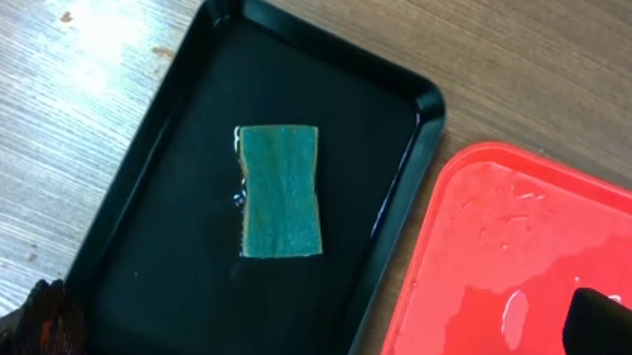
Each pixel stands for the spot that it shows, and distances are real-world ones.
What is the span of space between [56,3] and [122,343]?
249mm

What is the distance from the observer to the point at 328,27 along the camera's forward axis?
0.371m

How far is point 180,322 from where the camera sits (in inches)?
13.91

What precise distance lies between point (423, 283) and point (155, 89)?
24.8 cm

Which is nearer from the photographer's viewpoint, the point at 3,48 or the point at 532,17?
the point at 3,48

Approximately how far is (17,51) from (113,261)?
0.545 ft

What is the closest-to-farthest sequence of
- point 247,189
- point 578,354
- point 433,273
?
1. point 578,354
2. point 247,189
3. point 433,273

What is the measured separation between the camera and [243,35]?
362 millimetres

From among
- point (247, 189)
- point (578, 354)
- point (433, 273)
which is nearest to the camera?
point (578, 354)

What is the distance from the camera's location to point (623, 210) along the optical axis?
39.2 cm

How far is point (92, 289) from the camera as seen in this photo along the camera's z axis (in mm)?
346

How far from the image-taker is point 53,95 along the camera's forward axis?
34.9cm

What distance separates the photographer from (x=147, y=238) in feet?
1.154

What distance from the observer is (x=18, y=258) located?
0.344 meters

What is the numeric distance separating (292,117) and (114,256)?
0.161 metres

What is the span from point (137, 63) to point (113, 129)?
51mm

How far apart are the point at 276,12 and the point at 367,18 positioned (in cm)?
7.3

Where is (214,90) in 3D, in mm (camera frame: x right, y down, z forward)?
(-75, -65, 359)

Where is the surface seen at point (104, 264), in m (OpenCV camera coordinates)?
(-0.149, 0.061, 0.348)

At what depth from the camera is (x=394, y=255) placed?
0.372 meters

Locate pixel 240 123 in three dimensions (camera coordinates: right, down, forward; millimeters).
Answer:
(-56, -40, 361)

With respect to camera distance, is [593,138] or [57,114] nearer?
[57,114]

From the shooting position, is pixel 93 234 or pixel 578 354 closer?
pixel 578 354
